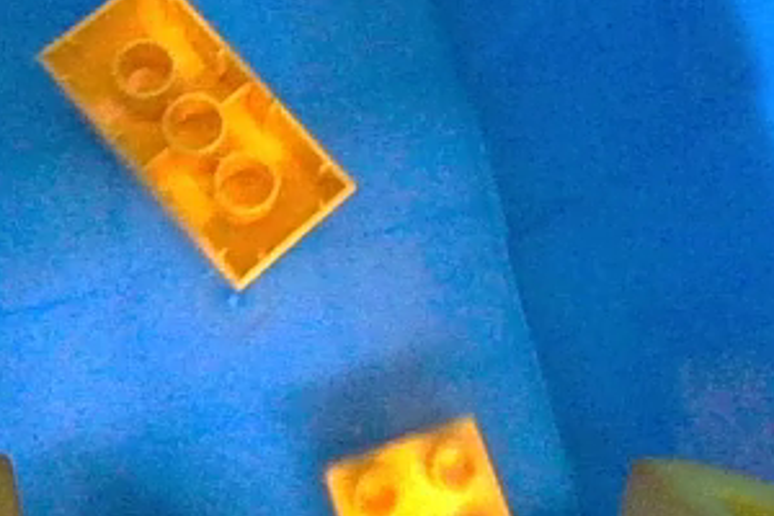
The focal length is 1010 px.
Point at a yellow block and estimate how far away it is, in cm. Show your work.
Location: (150, 73)
Opposite edges: (97, 10), (297, 239)
Size in pixels = √((297 − 97)² + (239 − 10)²) = 304 px
True size ≈ 6.4 cm
Distance from the camera = focal length × true size / size in pixels = 1010 × 6.4 / 304 = 21.3 cm
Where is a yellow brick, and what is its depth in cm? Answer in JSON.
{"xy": [419, 504], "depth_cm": 19.1}
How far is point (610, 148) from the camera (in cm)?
16.8
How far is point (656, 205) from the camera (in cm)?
15.5
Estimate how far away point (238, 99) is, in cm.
21.0
